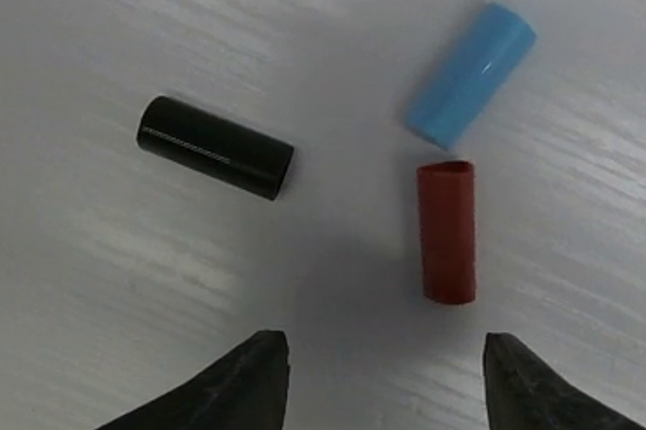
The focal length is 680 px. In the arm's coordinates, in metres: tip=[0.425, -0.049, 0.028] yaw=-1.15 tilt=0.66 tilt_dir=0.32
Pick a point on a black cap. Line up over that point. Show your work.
Black cap: at (215, 147)
Where the gripper would land: (381, 327)
Error right in the image ≈ -0.035 m
Error up in the image ≈ 0.043 m
Image right, in the arm's axes = (cos(yaw), sin(yaw)) = (cos(-1.15), sin(-1.15)) = (0.408, -0.913)
Image up, in the arm's axes = (-sin(yaw), cos(yaw)) = (0.913, 0.408)
Move = error right × image right + error up × image up = -0.035 × (0.408, -0.913) + 0.043 × (0.913, 0.408) = (0.025, 0.049) m
Target = tip + move = (0.425, -0.049) + (0.025, 0.049) = (0.450, 0.000) m
Length of the move = √(0.025² + 0.049²) = 0.055 m
Lined up already (within 0.02 m)? 0.055 ≥ 0.02, so no
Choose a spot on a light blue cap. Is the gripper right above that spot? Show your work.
Light blue cap: at (493, 47)
Where the gripper would land: (381, 327)
Error right in the image ≈ 0.022 m
Error up in the image ≈ 0.062 m
Image right, in the arm's axes = (cos(yaw), sin(yaw)) = (cos(-1.15), sin(-1.15)) = (0.408, -0.913)
Image up, in the arm's axes = (-sin(yaw), cos(yaw)) = (0.913, 0.408)
Move = error right × image right + error up × image up = 0.022 × (0.408, -0.913) + 0.062 × (0.913, 0.408) = (0.066, 0.005) m
Target = tip + move = (0.425, -0.049) + (0.066, 0.005) = (0.491, -0.044) m
Length of the move = √(0.066² + 0.005²) = 0.066 m
Lined up (within 0.02 m)? 0.066 ≥ 0.02, so no
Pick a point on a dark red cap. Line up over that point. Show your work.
Dark red cap: at (446, 183)
Where the gripper would land: (381, 327)
Error right in the image ≈ 0.013 m
Error up in the image ≈ 0.035 m
Image right, in the arm's axes = (cos(yaw), sin(yaw)) = (cos(-1.15), sin(-1.15)) = (0.408, -0.913)
Image up, in the arm's axes = (-sin(yaw), cos(yaw)) = (0.913, 0.408)
Move = error right × image right + error up × image up = 0.013 × (0.408, -0.913) + 0.035 × (0.913, 0.408) = (0.037, 0.002) m
Target = tip + move = (0.425, -0.049) + (0.037, 0.002) = (0.462, -0.047) m
Length of the move = √(0.037² + 0.002²) = 0.037 m
Lined up already (within 0.02 m)? 0.037 ≥ 0.02, so no
